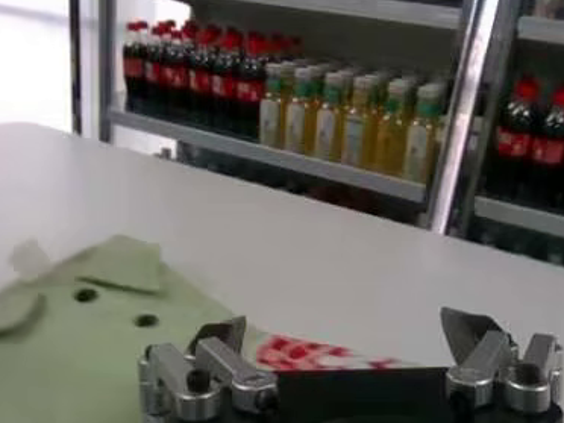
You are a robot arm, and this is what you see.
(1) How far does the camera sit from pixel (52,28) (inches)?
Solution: Depth: 89.5 in.
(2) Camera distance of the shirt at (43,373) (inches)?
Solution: Estimated at 11.9 in.
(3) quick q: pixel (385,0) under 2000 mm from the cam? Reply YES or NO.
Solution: YES
